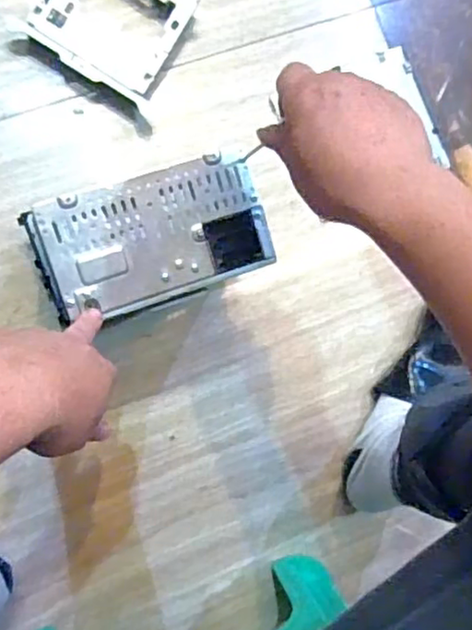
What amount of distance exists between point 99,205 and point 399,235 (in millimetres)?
258

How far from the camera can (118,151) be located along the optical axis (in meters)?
0.725

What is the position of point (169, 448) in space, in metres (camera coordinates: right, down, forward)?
(-0.074, 0.147, 0.697)

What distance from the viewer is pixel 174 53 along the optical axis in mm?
721

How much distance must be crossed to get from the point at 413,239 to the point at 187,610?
1.701 ft

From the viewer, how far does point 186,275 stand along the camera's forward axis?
0.531 m

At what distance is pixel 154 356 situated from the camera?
69.7cm

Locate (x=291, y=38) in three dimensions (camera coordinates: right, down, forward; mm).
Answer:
(65, -323, 772)

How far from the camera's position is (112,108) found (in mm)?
723

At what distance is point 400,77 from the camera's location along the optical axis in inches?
30.89

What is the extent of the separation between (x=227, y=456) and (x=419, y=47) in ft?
1.763

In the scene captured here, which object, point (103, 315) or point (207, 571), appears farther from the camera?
point (207, 571)

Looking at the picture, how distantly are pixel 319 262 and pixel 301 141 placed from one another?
35.2cm

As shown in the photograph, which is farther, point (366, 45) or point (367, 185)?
point (366, 45)

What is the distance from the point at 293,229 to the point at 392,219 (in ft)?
1.240

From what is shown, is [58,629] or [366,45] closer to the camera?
[58,629]

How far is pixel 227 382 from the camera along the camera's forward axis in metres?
0.719

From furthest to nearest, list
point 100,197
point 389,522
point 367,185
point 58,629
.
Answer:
point 389,522
point 58,629
point 100,197
point 367,185

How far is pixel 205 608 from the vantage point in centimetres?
68.7

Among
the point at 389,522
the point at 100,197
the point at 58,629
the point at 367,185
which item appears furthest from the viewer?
the point at 389,522

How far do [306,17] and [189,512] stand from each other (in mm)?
588

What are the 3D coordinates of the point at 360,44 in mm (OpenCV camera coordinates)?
(148, -320, 783)

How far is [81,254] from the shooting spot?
1.660 ft
